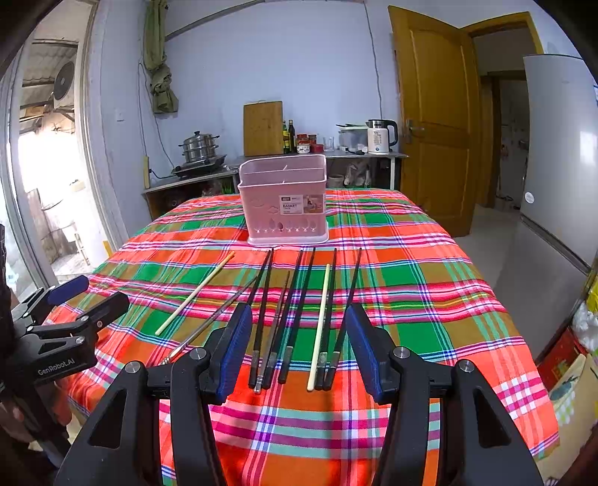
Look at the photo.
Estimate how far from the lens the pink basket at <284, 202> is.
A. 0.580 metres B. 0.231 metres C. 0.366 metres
C
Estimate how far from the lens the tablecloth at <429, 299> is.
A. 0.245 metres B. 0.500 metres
A
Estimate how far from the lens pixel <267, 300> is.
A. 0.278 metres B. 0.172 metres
A
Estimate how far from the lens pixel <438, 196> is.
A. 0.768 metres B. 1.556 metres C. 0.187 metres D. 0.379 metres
B
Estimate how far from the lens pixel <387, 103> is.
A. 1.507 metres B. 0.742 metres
A
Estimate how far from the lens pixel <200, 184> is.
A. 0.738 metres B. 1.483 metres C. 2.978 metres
B
